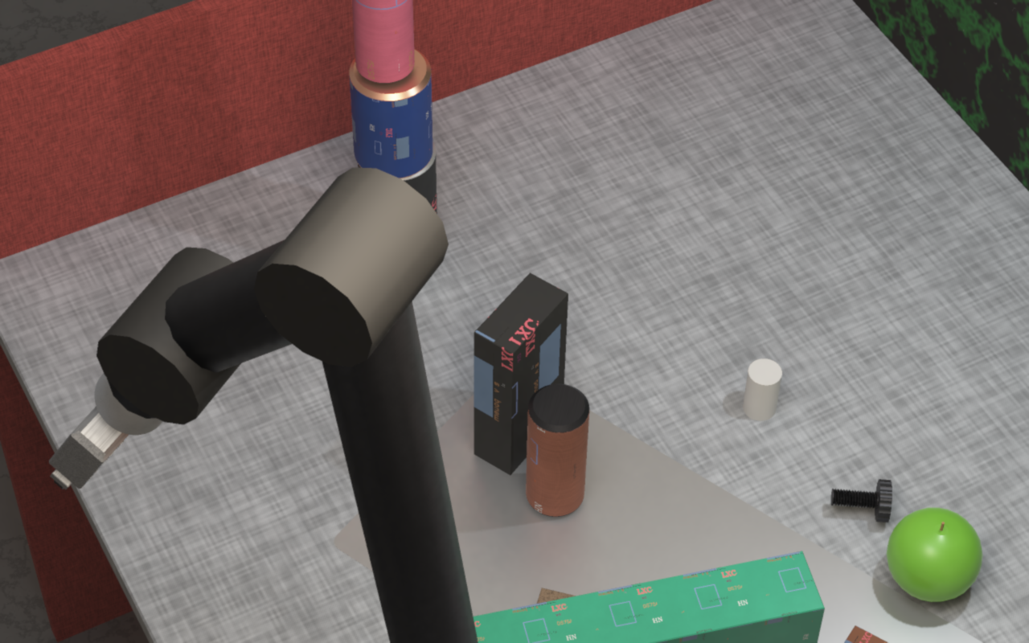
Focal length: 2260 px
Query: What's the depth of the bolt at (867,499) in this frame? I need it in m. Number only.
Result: 2.02
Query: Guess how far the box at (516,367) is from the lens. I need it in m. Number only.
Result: 1.95
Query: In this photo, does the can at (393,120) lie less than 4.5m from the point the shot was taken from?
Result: Yes.
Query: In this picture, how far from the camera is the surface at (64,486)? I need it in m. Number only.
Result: 1.53
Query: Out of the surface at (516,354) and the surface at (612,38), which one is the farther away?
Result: surface at (612,38)
